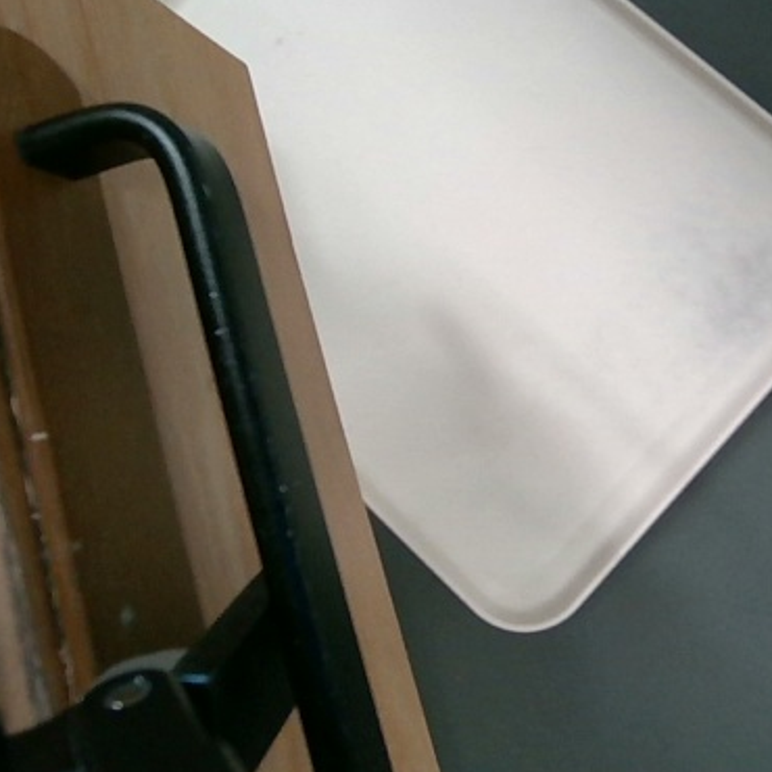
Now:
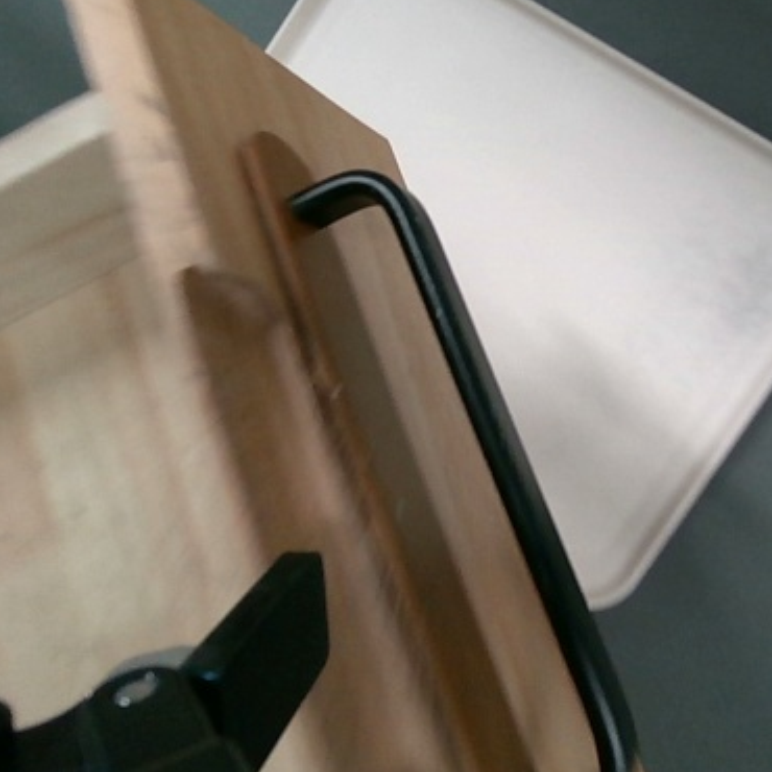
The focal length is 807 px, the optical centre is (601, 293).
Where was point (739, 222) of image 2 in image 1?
[741, 214]
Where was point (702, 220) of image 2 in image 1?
[699, 205]
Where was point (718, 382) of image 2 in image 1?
[696, 392]
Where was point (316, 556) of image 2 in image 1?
on the gripper
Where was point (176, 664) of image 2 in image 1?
on the gripper
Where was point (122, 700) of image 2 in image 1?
on the gripper
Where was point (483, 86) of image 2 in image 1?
[462, 15]
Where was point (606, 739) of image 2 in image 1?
out of view
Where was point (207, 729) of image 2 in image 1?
on the gripper
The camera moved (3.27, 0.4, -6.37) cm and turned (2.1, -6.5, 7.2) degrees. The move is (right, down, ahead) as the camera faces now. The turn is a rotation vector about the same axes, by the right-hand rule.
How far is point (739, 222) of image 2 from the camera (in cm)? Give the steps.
Same point in image 1: (741, 214)
Lens distortion: small
Without the rotation = (741, 214) rotated by (-2.1, 6.5, -7.2) degrees = (827, 219)
Shift in x = 827 - 739 = 88 px
Pixels from centre = 827 - 601 = 226 px
Depth = (focal length * move right - pixels from centre * move ahead) / shift = (807 * 3.27 - 226 * (-6.37)) / 88 = (2638.89 - (-1439.62)) / 88 = 4078.51 / 88 = 46.3 cm
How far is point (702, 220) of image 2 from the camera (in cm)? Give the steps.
Same point in image 1: (699, 205)
Lens distortion: small
Without the rotation = (699, 205) rotated by (-2.1, 6.5, -7.2) degrees = (783, 216)
Shift in x = 783 - 702 = 81 px
Pixels from centre = 783 - 601 = 182 px
Depth = (focal length * move right - pixels from centre * move ahead) / shift = (807 * 3.27 - 182 * (-6.37)) / 81 = (2638.89 - (-1159.34)) / 81 = 3798.23 / 81 = 46.9 cm
